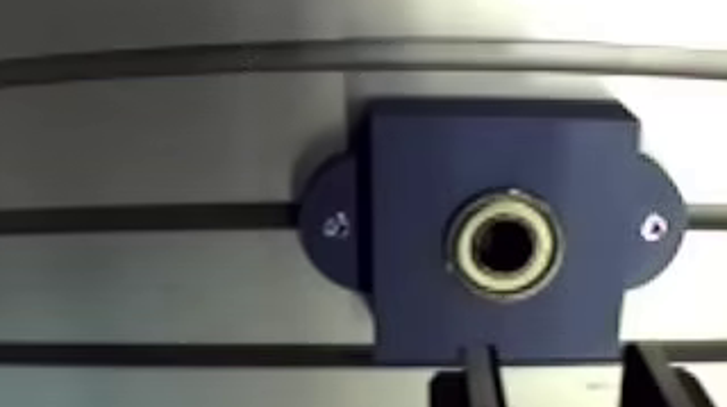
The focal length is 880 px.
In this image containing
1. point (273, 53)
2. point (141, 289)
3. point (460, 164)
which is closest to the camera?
point (460, 164)

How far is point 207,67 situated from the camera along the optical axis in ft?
0.861

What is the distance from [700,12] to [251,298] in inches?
6.59

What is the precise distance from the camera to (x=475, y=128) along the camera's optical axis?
234 millimetres

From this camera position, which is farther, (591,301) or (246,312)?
(246,312)

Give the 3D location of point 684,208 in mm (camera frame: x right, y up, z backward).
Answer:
(99, 0, -256)

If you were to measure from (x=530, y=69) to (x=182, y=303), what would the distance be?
0.134 meters

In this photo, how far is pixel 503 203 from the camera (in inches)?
9.40

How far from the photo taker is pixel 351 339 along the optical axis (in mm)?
284

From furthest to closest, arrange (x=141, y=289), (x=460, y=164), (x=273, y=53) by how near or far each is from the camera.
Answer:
(x=141, y=289) → (x=273, y=53) → (x=460, y=164)

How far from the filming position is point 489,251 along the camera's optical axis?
0.244 meters

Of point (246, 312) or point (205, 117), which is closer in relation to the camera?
point (205, 117)

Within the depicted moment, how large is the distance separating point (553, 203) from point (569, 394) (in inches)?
3.33

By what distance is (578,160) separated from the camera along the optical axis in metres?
0.236

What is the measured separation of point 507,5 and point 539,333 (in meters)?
0.097

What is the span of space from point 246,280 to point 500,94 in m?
0.100

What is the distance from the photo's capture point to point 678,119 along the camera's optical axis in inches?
10.09

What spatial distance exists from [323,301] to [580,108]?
10.2 centimetres

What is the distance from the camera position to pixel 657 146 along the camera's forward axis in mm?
259

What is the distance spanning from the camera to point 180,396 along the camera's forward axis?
0.294 meters

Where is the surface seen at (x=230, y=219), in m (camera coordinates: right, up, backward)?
(-0.042, -0.005, -0.278)

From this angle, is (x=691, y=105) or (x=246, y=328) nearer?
(x=691, y=105)

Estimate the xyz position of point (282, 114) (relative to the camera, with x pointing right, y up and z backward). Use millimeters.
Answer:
(-24, 27, -260)
